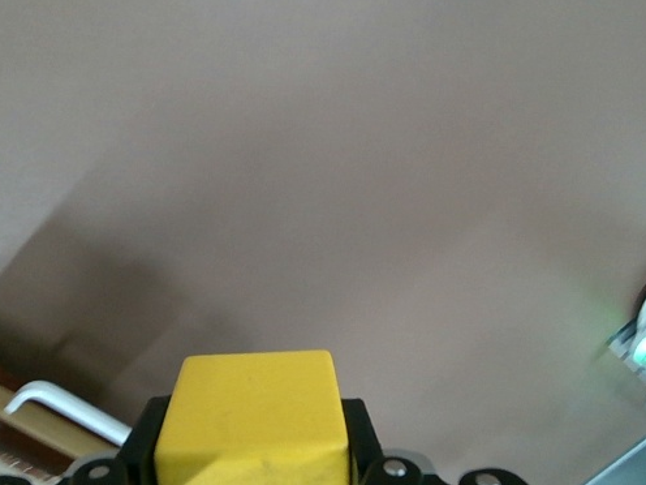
How far back from the lens is the cube @ (249, 436) in centimeters? Roughly is fine.
13 centimetres

Along the viewing direction, how far away is the handle @ (67, 407) in centimeters? Roughly is fine.
40 centimetres

Tell me how far into the scene pixel (366, 394) sits, measured from the camera. I need it in centimeters. Roughly is fine.
64 centimetres

does the camera sit more than 76 centimetres from pixel (31, 145)
Yes or no?
No

Could you check which is nearer to the camera, pixel (344, 277) or pixel (330, 106)?
Pixel (330, 106)

Give the depth of pixel (301, 402) relative to the camera. I need it in centimeters. Roughly is fine.
14 centimetres

depth of pixel (209, 217)
I need it in centimeters. Roughly is fine.
51 centimetres

